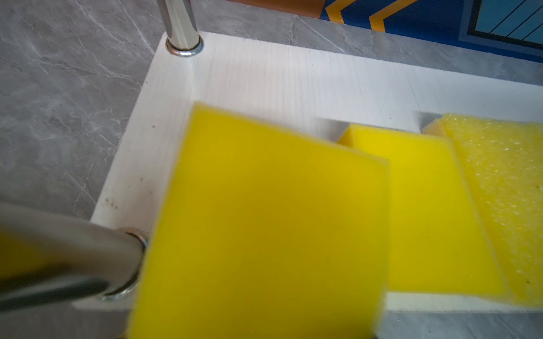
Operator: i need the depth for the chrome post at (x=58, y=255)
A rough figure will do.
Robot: 52 millimetres
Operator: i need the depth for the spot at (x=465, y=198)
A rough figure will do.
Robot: 110 millimetres
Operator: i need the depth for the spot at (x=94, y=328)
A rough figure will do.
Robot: 133 millimetres
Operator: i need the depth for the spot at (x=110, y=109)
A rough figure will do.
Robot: 204 millimetres
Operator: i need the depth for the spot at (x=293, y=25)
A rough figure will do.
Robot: 310 millimetres
